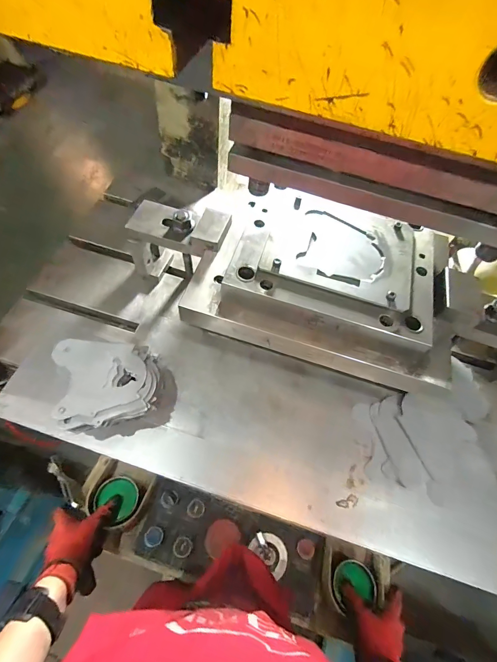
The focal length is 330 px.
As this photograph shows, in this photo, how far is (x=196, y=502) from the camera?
57.7 cm

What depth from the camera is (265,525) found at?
1.906 feet

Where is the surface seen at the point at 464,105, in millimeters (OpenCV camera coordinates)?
(105, -109, 160)

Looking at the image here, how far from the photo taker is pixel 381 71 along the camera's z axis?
0.521 feet

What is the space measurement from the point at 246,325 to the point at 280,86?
1.218 feet

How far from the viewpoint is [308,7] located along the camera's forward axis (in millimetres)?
147

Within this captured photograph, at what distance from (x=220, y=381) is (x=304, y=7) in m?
0.531

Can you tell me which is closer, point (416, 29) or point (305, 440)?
point (416, 29)

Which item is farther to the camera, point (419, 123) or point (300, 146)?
point (300, 146)

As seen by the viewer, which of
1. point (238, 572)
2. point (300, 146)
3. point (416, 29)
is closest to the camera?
point (416, 29)

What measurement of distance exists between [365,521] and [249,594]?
21.1 cm

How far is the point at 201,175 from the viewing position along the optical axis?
2.909 ft

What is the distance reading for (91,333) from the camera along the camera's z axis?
68.3 cm

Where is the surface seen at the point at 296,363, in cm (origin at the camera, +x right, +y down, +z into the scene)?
(9.3, 6.1, 63.6)

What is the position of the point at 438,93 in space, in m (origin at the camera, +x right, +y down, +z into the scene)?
(0.092, -0.114, 0.160)

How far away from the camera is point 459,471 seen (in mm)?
571

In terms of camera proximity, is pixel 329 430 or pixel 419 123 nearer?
pixel 419 123

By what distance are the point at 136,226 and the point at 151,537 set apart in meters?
0.536

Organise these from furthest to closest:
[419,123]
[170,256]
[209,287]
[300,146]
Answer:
[170,256]
[209,287]
[300,146]
[419,123]

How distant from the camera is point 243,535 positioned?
565 millimetres

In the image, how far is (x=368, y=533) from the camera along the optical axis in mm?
517

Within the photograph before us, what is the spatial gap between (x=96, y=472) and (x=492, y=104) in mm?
680

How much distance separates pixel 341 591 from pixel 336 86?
0.637m
